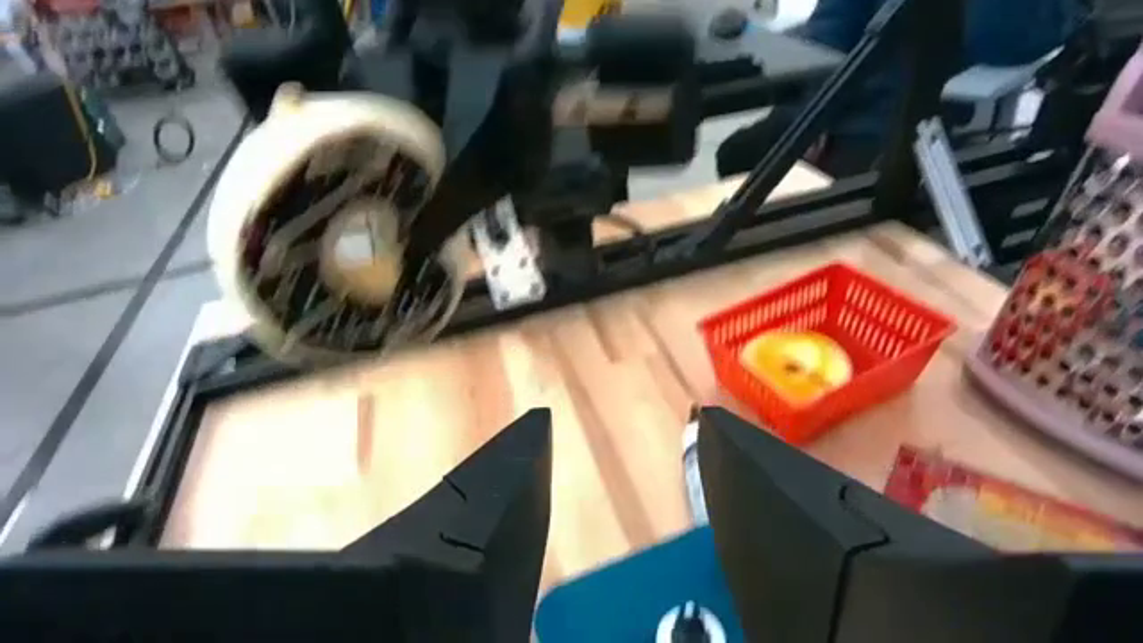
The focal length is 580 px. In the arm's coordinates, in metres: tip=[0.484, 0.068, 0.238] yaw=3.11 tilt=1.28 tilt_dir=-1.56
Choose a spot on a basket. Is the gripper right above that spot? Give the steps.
Basket: at (840, 304)
Where the gripper would land: below the picture
Error right in the picture ≈ 0.181 m
Error up in the picture ≈ 0.328 m
Picture right, in the arm's axes = (cos(yaw), sin(yaw)) = (cos(3.11), sin(3.11)) = (-1.000, 0.032)
Picture up, in the arm's axes = (-sin(yaw), cos(yaw)) = (-0.032, -1.000)
Move = error right × picture right + error up × picture up = 0.181 × (-1.000, 0.032) + 0.328 × (-0.032, -1.000) = (-0.191, -0.322) m
Goal = tip + move = (0.484, 0.068) + (-0.191, -0.322) = (0.293, -0.254) m
Distance to move = √((-0.191)² + (-0.322)²) = 0.374 m
Lined up (within 0.02 m)? 0.374 ≥ 0.02, so no
